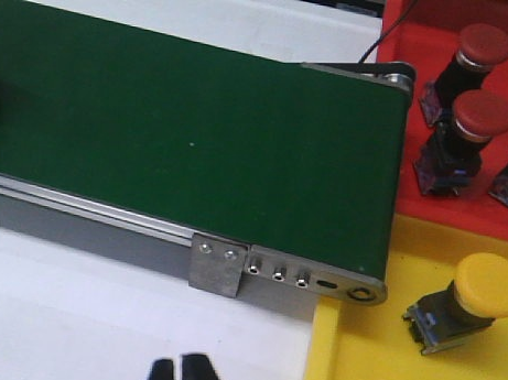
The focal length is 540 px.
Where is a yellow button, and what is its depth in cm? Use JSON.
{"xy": [492, 286], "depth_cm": 29.3}
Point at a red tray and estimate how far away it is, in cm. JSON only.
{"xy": [425, 41], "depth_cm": 49.8}
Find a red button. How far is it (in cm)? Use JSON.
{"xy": [484, 44], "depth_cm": 38.4}
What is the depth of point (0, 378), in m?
0.342
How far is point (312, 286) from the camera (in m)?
0.318
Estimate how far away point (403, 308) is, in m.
0.368
